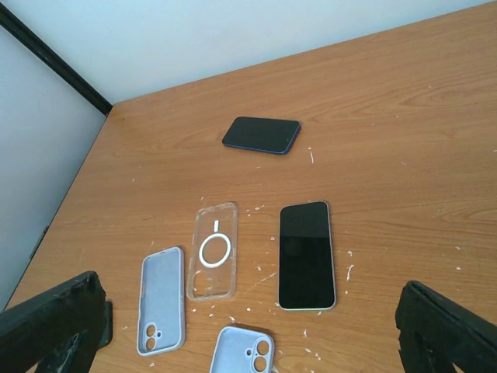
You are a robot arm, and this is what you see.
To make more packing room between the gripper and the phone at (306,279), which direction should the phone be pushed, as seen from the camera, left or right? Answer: Right
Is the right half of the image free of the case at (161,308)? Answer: Yes
